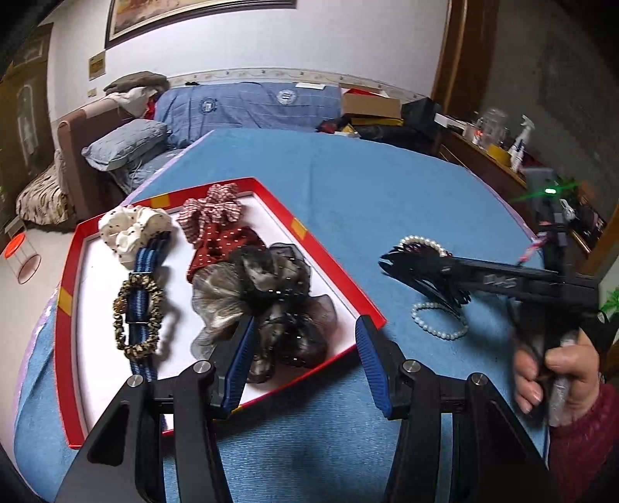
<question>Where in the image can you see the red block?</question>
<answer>not in frame</answer>
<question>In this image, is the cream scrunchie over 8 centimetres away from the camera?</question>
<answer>yes</answer>
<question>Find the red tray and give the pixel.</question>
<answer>(300, 228)</answer>
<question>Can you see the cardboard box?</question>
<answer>yes</answer>
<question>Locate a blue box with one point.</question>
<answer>can't see any blue box</answer>
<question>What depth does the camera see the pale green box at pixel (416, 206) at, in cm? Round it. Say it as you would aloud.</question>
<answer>not in view</answer>
